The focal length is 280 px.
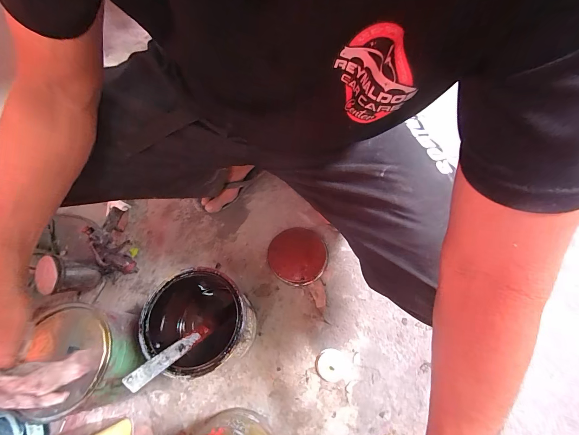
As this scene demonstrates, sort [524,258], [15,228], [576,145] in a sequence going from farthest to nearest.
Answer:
1. [15,228]
2. [524,258]
3. [576,145]

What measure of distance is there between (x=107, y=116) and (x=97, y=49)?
0.09 metres

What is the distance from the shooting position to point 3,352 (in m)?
0.33

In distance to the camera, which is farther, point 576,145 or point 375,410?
point 375,410

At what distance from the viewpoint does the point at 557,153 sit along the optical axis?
15.5 cm

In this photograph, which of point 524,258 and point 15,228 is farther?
point 15,228

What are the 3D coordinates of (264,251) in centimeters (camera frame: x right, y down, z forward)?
(-6.3, 8.4, 69.0)

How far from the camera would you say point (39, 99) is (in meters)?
0.30

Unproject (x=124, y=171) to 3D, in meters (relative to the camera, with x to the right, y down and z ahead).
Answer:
(-0.250, -0.070, 0.426)

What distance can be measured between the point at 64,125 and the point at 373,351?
648 mm

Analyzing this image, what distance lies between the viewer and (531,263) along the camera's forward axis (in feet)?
0.61

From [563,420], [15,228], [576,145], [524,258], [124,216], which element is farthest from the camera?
[124,216]

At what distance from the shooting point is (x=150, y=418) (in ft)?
1.80

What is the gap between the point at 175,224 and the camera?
722 mm

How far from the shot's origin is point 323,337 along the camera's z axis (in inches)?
23.97

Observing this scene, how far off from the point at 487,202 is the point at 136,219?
0.75 metres

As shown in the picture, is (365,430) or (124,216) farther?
(124,216)

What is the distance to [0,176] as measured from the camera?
31.3cm

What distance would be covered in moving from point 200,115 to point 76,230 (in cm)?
55.4

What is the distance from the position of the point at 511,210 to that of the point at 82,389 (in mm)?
544

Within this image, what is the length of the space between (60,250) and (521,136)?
0.88 metres

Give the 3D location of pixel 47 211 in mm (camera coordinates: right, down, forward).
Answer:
(-304, -8, 352)

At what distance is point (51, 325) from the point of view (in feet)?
1.46
